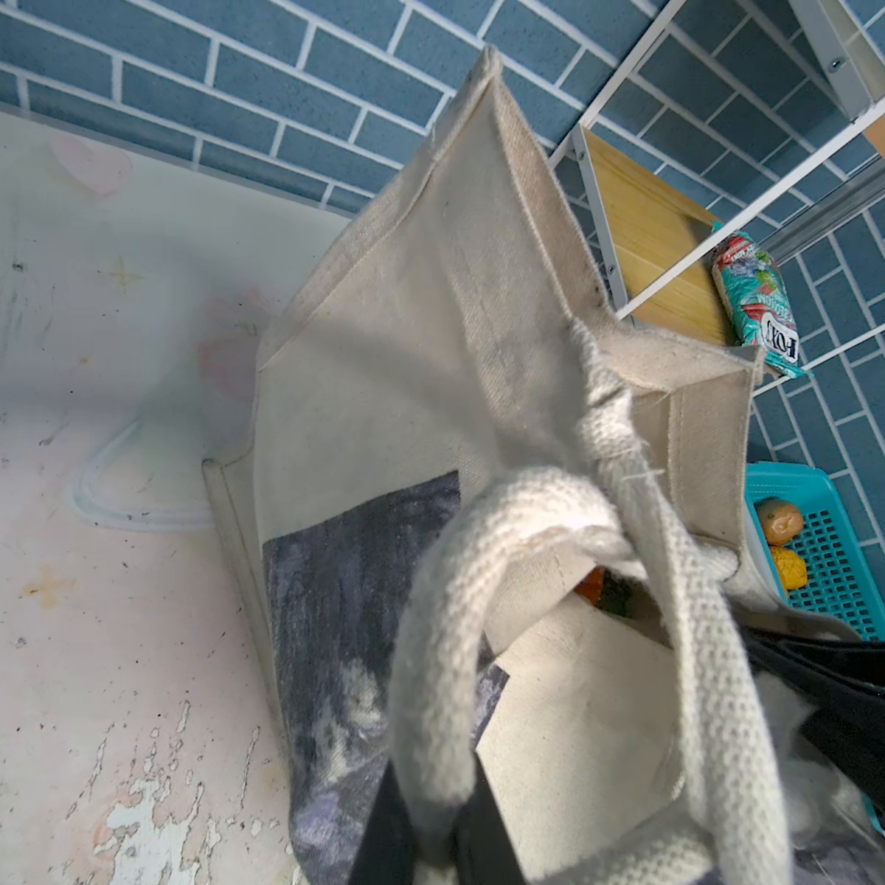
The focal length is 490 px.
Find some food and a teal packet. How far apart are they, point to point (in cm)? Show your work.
Food: pixel (780, 518), depth ≈ 67.2 cm
Teal packet: pixel (745, 274), depth ≈ 51.0 cm
Gap across the image ≈ 28.8 cm
Depth gap = 67.2 − 51.0 = 16.2 cm
Total distance = √(gap across the image² + depth gap²) = √(28.8² + 16.2²) = 33.0 cm
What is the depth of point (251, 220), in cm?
45.7
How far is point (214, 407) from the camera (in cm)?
38.3
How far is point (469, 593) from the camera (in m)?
0.076
